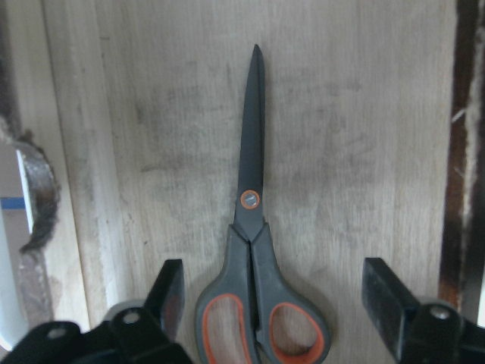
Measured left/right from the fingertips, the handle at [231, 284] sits 2.2 centimetres to the left.
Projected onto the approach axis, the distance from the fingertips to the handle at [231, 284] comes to 3.3 centimetres.
